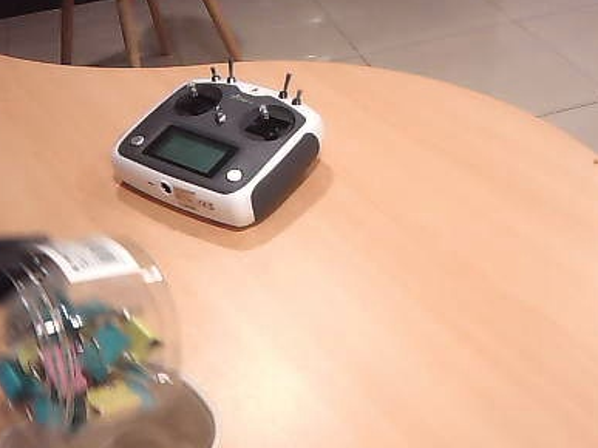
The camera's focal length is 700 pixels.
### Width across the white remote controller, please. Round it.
0.16 m

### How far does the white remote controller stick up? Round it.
0.06 m

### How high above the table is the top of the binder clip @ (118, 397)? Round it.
0.14 m

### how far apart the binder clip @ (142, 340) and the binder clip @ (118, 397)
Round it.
0.03 m

